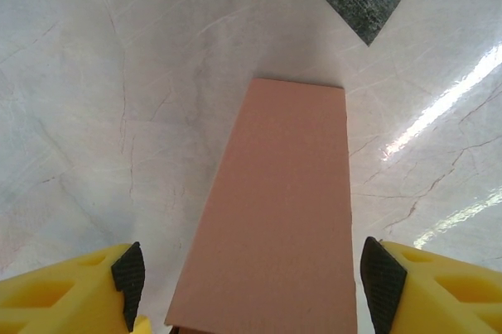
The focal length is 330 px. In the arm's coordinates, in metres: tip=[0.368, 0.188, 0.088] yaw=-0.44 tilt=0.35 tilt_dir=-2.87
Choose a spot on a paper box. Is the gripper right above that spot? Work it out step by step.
Paper box: pixel (276, 218)
Spot straight below the gripper: (295, 111)
Offset right in the picture: about 0.006 m, ignoring height (the point only appears left of the landing spot because of the viewpoint)
Offset up in the picture: about 0.015 m, ignoring height (the point only appears below the landing spot because of the viewpoint)
Picture right, in the arm's axes = (cos(yaw), sin(yaw)) = (cos(-0.44), sin(-0.44)) = (0.905, -0.426)
Picture up, in the arm's axes = (-sin(yaw), cos(yaw)) = (0.426, 0.905)
Move = offset right * picture right + offset up * picture up = 0.006 * (0.905, -0.426) + 0.015 * (0.426, 0.905) = (0.012, 0.011) m
New position = tip + move = (0.368, 0.188) + (0.012, 0.011) = (0.380, 0.199) m
Distance to move = sqrt(0.012^2 + 0.011^2) = 0.016 m
Lined up (within 0.02 m)? 0.016 < 0.02, so yes
